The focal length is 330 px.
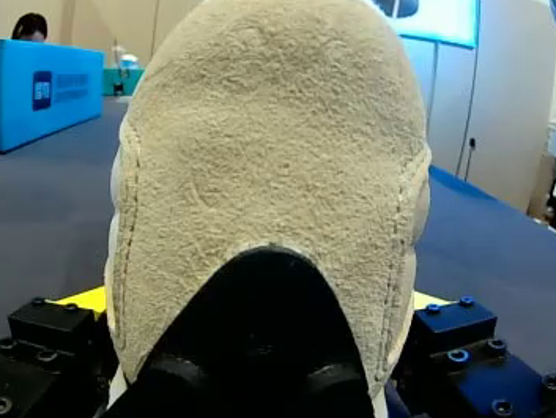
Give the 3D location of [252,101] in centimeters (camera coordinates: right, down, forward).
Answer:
(-0.6, -2.4, 7.3)

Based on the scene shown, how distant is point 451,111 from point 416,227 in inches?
95.42

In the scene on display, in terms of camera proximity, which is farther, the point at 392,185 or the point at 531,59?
the point at 531,59

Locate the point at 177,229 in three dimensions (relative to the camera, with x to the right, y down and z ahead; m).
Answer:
(-0.023, 0.005, 0.073)

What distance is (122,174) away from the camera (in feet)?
0.25

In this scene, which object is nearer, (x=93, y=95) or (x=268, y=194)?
(x=268, y=194)

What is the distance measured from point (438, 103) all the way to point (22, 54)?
7.739 ft

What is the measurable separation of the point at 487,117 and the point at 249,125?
2.60 metres

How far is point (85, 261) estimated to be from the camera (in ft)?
0.55

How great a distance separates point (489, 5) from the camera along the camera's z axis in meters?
1.75

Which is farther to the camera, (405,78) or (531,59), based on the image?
(531,59)

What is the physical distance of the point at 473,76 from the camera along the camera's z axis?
6.454 feet

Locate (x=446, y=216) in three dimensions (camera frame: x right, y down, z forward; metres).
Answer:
(0.171, 0.013, 0.309)

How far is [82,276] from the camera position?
6.02 inches

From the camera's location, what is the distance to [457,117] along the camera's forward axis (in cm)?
208.5

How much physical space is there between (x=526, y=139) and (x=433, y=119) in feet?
2.94

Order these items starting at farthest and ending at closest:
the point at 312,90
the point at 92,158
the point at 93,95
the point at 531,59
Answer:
the point at 531,59 → the point at 93,95 → the point at 92,158 → the point at 312,90

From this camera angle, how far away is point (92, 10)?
2027mm

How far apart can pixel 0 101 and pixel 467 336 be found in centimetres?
45.3

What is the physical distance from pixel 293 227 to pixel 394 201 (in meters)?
0.03

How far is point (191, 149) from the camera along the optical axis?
0.240ft

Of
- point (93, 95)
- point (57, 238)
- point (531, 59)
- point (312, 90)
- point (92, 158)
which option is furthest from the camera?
point (531, 59)

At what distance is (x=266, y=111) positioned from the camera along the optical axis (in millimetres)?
73
